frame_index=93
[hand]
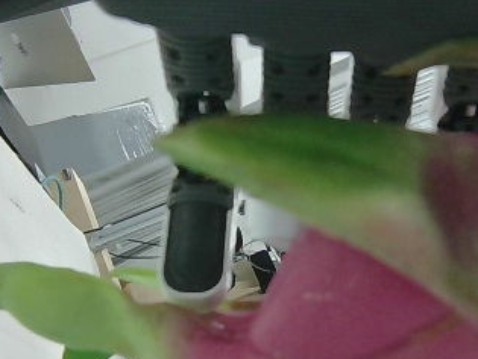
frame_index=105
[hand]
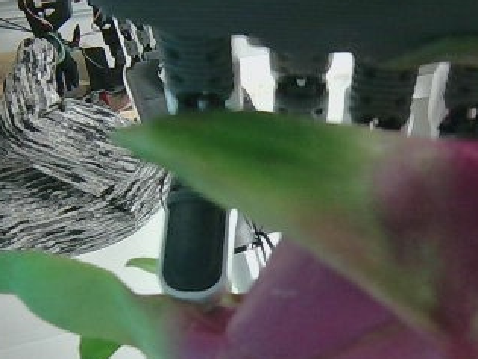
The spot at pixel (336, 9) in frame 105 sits 3.5 inches from the camera.
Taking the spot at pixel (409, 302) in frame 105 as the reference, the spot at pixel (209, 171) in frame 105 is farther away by 0.8 inches.
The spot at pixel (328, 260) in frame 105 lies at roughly 3.8 inches from the camera.
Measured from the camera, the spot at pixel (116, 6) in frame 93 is 3.8 inches away.
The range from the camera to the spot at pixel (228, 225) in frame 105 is 5.8 inches.
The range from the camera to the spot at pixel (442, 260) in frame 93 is 3.4 inches.
